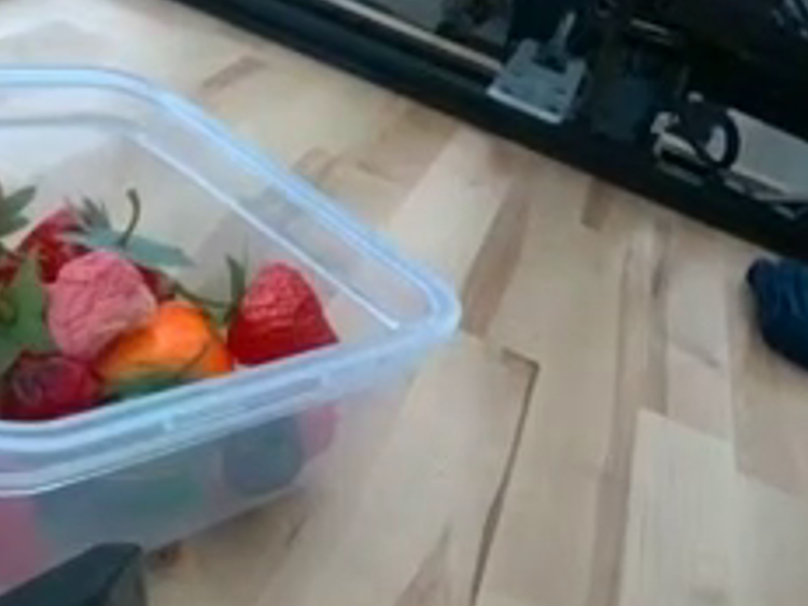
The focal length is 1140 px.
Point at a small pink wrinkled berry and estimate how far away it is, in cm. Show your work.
Pixel: (99, 295)
Edge pixels: (50, 331), (137, 272)
Apparent size = √((137 − 50)² + (331 − 272)²) = 105 px
True size ≈ 2.9 cm
Distance = focal length × true size ÷ apparent size = 1140 × 2.9 ÷ 105 = 31.5 cm
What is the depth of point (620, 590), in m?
0.367
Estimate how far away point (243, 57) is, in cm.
66.6
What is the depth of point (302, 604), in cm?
31.2
